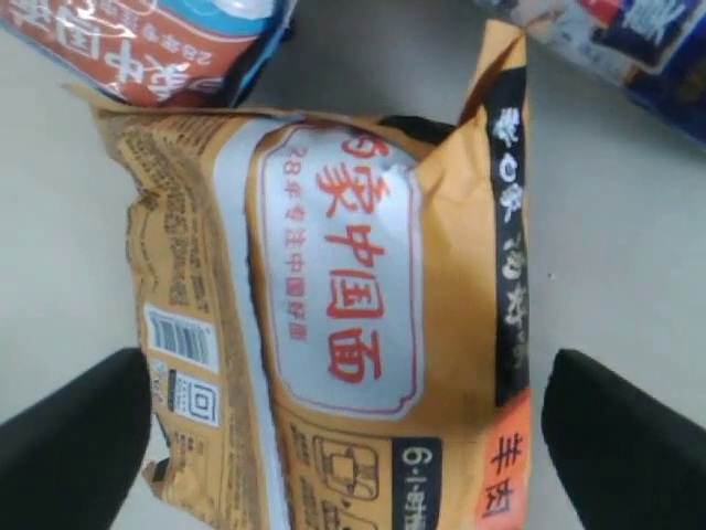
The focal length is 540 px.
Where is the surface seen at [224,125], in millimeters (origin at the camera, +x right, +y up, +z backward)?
(-31, 29, -135)

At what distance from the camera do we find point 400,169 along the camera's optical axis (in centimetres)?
11.2

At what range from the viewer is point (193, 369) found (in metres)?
0.175

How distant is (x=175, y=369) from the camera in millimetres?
180

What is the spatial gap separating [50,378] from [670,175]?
0.330 meters

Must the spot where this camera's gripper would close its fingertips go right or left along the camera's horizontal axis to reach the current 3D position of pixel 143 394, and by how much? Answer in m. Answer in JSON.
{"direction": "left", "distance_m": 0.044}

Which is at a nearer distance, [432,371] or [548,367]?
[432,371]

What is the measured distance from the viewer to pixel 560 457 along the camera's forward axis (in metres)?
0.112

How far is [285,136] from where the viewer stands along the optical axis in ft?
0.413

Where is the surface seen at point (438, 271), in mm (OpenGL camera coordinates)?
(19, -6, -115)

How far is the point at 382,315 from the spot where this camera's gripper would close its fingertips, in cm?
1.8

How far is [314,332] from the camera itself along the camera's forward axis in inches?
4.98

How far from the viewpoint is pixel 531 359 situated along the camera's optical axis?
15.8 centimetres

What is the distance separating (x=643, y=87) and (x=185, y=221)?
0.382ft

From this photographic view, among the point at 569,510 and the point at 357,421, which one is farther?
the point at 569,510

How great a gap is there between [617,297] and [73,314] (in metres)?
0.267

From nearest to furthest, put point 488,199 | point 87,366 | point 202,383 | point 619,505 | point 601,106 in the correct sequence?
point 619,505 < point 488,199 < point 601,106 < point 202,383 < point 87,366

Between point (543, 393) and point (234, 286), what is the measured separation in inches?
3.66

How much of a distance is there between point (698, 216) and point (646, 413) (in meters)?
0.062

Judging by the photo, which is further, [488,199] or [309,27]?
[309,27]

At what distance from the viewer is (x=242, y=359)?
0.484ft

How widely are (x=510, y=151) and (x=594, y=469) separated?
62 mm

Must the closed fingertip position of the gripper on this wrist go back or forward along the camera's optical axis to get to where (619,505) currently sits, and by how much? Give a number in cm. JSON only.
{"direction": "back", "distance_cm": 2.8}

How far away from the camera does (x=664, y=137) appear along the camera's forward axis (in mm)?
132

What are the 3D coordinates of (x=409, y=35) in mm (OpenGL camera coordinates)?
(18, 62, -164)

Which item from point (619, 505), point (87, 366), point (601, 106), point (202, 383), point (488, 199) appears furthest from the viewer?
point (87, 366)

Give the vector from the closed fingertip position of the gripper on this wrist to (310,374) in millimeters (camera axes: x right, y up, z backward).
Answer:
(-9, 0, -10)
